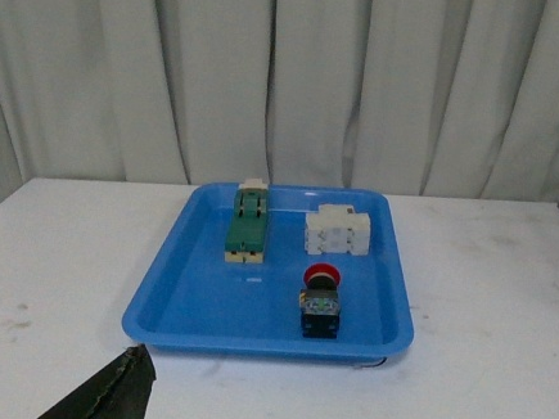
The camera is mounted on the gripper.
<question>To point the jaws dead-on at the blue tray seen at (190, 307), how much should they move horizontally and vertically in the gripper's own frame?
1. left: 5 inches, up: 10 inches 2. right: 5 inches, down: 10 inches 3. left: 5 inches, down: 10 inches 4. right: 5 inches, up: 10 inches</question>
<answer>3. left: 5 inches, down: 10 inches</answer>
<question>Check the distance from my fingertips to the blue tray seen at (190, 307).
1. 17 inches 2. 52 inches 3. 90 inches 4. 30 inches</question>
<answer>1. 17 inches</answer>
